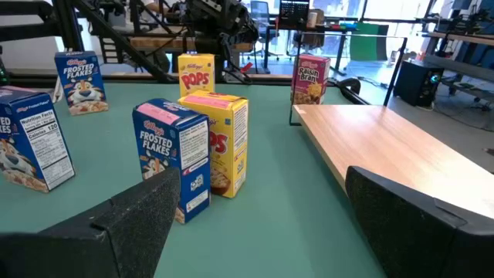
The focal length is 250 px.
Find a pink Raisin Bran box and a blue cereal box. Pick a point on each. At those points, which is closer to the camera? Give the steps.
Pink Raisin Bran box: at (311, 70), depth: about 58.7 cm
Blue cereal box: at (172, 128), depth: about 23.4 cm
Compare the depths: 23.4 < 58.7
Answer: blue cereal box
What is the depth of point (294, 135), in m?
0.481
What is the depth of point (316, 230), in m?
0.275
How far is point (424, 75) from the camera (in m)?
3.406
